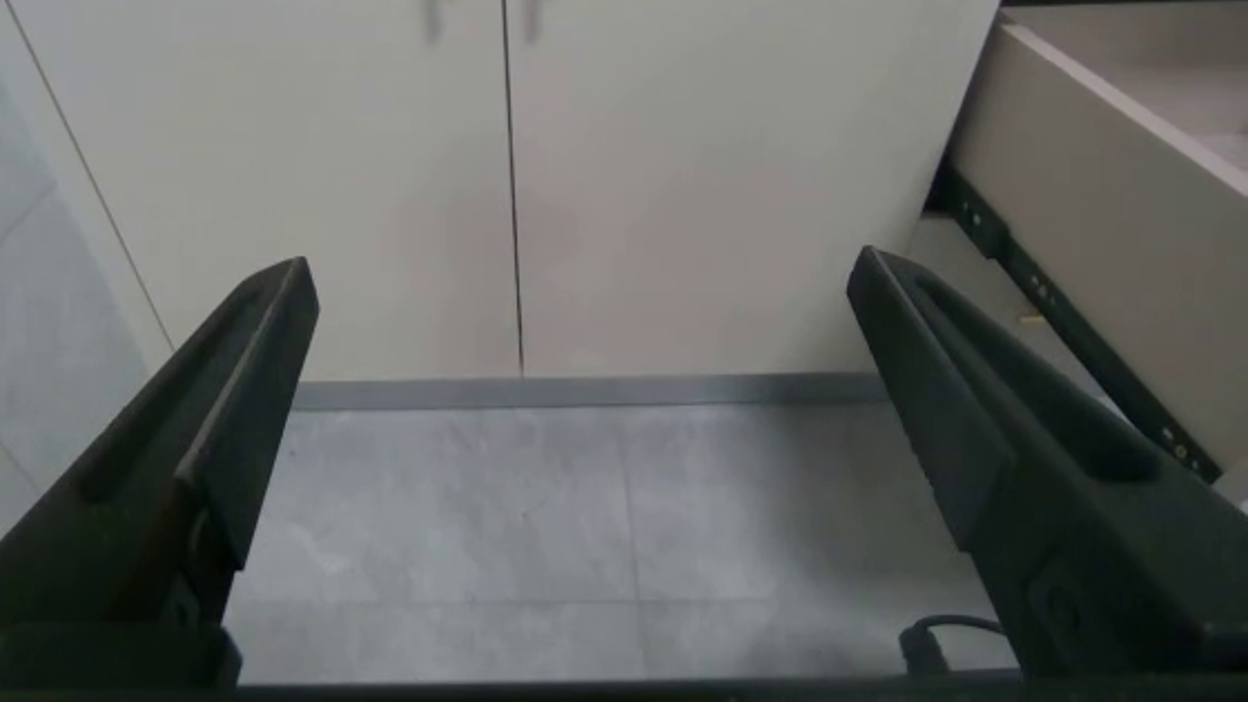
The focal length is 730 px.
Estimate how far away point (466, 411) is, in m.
1.020
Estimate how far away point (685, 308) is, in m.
0.837
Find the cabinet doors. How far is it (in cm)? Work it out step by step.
Position in the image: (714, 101)
Edge pixels: (513, 138), (943, 138)
Size in the image = 943 − 513 = 430 px
Real size ≈ 41.3 cm
Distance from the camera = focal length × real size ÷ size in the image = 730 × 41.3 ÷ 430 = 70.1 cm
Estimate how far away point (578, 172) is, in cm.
70.7
